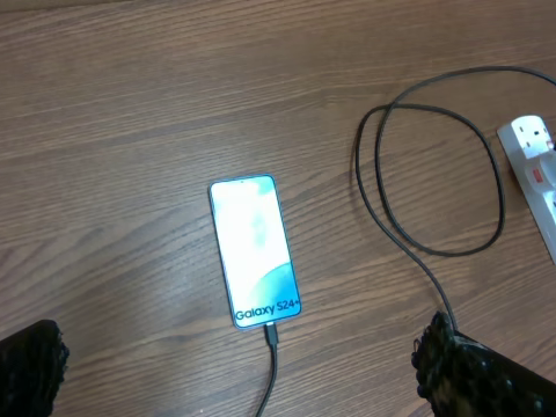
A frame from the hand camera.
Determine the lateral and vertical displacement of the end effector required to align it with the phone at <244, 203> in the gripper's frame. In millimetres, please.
3 mm left, 104 mm down
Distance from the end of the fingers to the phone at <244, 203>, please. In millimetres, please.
322 mm
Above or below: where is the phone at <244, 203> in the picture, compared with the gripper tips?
above
